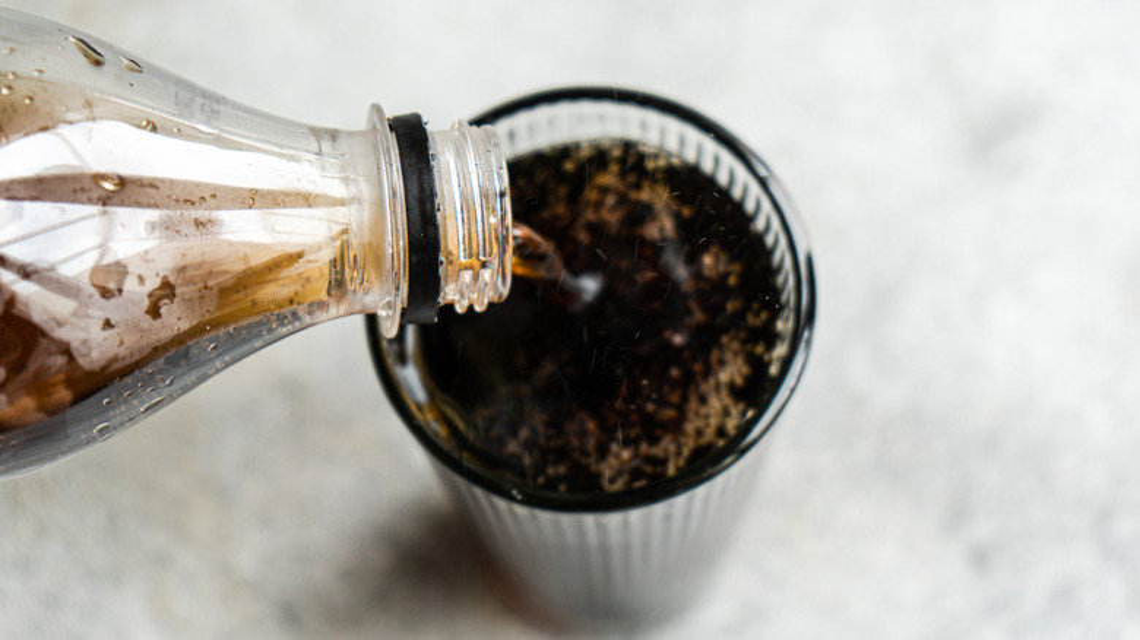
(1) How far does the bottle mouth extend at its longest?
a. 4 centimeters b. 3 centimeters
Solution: b. 3 centimeters
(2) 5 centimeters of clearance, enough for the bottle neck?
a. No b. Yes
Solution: b. Yes
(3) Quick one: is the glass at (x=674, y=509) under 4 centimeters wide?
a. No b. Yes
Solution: a. No
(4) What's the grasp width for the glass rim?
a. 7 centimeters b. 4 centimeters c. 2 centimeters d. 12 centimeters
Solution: a. 7 centimeters
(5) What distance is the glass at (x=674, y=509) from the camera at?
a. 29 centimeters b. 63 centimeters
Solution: a. 29 centimeters
